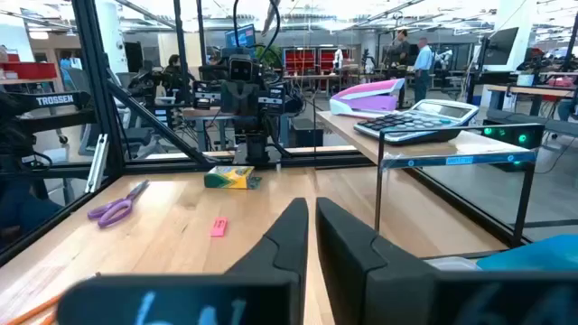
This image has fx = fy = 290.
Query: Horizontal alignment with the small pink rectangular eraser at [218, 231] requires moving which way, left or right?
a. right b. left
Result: b
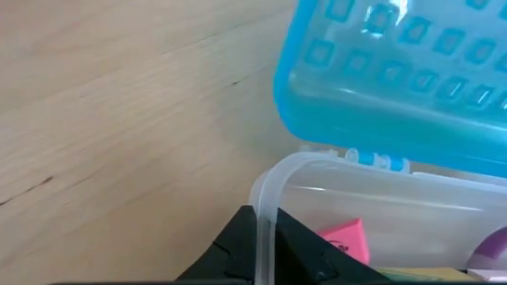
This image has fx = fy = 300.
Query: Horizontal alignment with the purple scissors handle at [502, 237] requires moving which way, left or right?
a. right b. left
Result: a
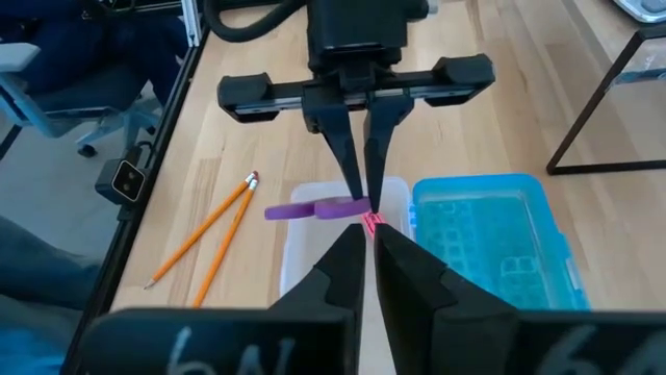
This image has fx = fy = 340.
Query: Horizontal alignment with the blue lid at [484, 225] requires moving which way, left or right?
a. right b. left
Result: a
